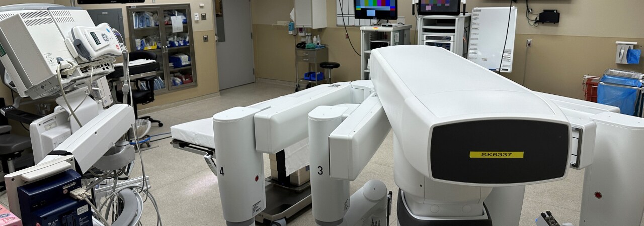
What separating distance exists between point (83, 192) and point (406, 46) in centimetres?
148

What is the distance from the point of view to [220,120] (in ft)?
6.70

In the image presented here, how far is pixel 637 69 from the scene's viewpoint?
514 cm

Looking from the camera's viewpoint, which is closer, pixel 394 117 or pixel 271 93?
pixel 394 117

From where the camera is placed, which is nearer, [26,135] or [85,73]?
[85,73]

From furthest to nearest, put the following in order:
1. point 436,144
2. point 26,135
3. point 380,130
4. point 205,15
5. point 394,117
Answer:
1. point 205,15
2. point 26,135
3. point 380,130
4. point 394,117
5. point 436,144

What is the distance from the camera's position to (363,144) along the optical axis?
5.52ft

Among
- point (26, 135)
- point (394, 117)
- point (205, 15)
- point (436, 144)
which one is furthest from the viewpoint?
point (205, 15)

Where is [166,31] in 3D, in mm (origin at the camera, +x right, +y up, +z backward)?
(-2136, 1125, -6496)

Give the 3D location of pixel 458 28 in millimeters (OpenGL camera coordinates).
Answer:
(1580, 984, -5480)

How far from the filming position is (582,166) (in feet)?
4.53

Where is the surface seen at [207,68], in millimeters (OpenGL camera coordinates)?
(-1729, 680, -7129)

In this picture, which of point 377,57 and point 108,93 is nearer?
point 377,57

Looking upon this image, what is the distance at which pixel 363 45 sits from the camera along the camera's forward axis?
6.20m

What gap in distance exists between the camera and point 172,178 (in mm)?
4117

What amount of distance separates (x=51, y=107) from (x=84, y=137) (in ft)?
10.4

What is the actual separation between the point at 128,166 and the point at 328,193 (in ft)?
4.16

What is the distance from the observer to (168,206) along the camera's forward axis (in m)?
3.55

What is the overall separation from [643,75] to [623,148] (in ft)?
12.4

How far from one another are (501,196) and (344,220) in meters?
0.72

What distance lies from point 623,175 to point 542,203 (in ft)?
6.54

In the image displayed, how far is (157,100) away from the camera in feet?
21.2

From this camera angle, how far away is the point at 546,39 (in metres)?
5.58
